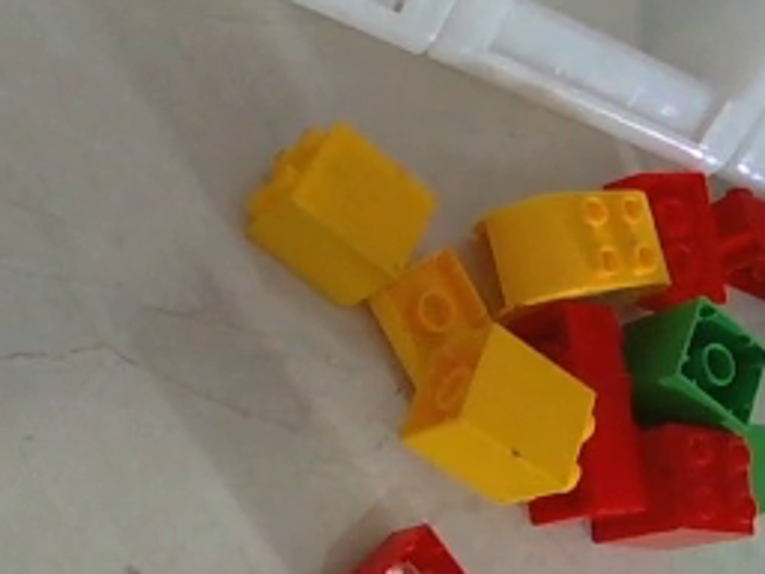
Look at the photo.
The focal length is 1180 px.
1. Wedging a spacer between the yellow brick at (342, 213) and the green brick at (694, 363), should it be placed just right or left of the yellow brick at (342, 213) in the image?
Options: right | left
right
2. A gripper sweeps horizontally across the image from the right edge to the left edge. Which does it pass first, the green brick at (694, 363) or the yellow brick at (342, 213)?
Options: the yellow brick | the green brick
the green brick
